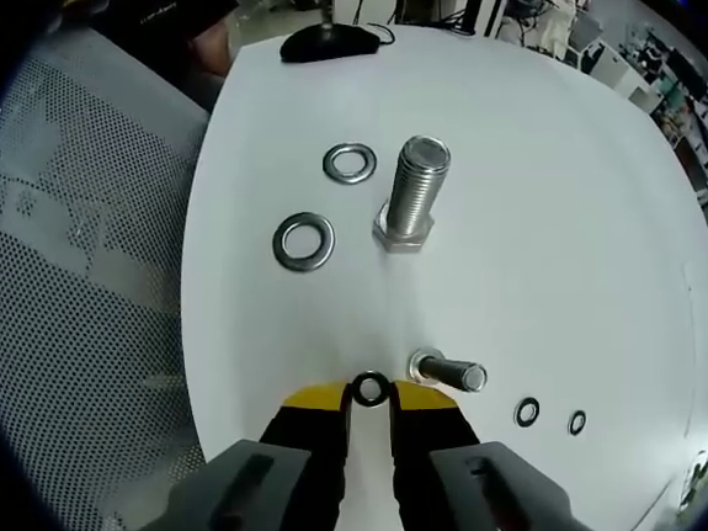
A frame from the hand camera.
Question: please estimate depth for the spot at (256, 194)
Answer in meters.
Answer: 0.161 m

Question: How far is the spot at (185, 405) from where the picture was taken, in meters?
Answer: 0.141 m

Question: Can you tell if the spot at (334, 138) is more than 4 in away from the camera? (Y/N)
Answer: Y

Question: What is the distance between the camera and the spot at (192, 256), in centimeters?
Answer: 14.8 cm

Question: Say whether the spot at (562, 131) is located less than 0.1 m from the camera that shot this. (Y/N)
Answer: N

